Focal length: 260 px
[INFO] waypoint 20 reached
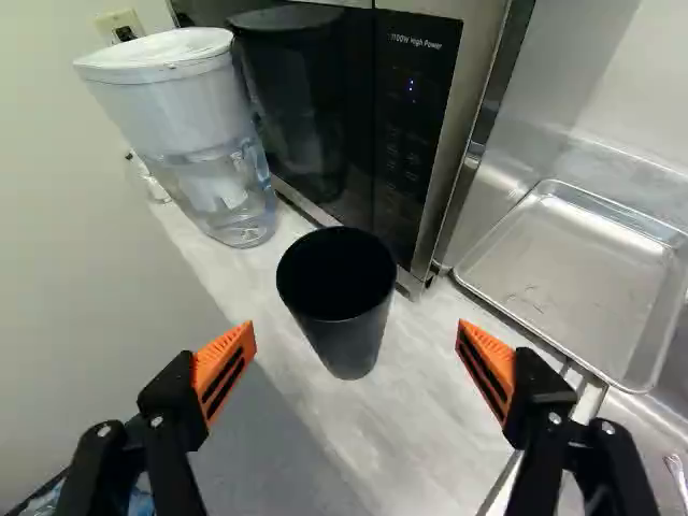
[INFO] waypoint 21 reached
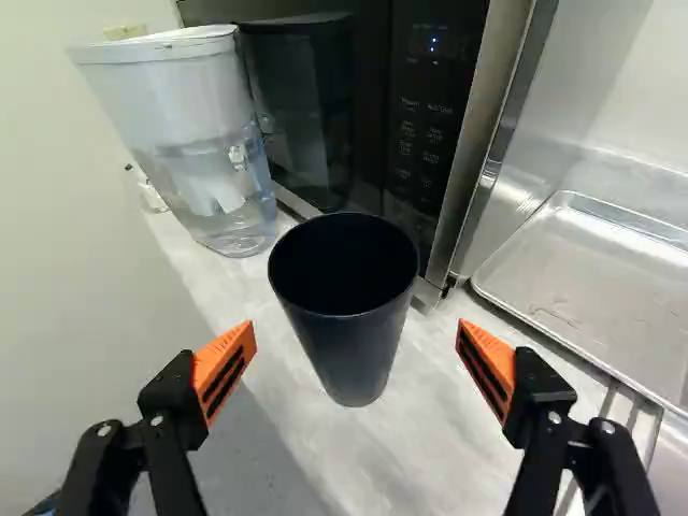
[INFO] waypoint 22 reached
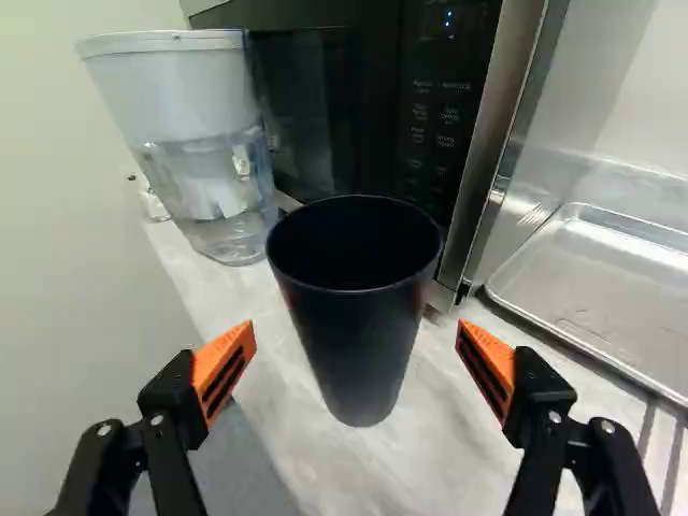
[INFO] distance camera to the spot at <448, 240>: 8.3 inches
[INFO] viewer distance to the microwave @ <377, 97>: 7.8 inches
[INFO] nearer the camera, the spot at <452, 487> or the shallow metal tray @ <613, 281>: the spot at <452, 487>
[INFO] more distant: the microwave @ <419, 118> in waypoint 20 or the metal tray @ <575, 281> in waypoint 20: the metal tray
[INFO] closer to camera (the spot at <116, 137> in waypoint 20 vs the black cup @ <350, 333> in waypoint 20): the black cup @ <350, 333> in waypoint 20
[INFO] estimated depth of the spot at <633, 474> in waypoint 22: 3.2 inches
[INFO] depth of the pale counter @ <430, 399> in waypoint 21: 9.8 inches
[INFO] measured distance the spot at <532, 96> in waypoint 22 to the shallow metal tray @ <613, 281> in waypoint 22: 12.3 inches
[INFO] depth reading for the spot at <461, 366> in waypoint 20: 11.8 inches
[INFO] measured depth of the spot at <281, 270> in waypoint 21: 6.3 inches
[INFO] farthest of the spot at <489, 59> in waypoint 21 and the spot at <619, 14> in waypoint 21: the spot at <619, 14> in waypoint 21
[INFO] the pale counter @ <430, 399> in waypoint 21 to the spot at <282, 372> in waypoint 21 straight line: 6.1 inches
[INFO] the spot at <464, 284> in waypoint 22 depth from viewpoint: 9.5 inches
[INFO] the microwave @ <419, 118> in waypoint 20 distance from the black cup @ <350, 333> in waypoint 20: 6.3 inches
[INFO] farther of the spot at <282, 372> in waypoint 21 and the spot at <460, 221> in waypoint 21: the spot at <282, 372> in waypoint 21
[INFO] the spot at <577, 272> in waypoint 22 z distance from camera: 13.2 inches
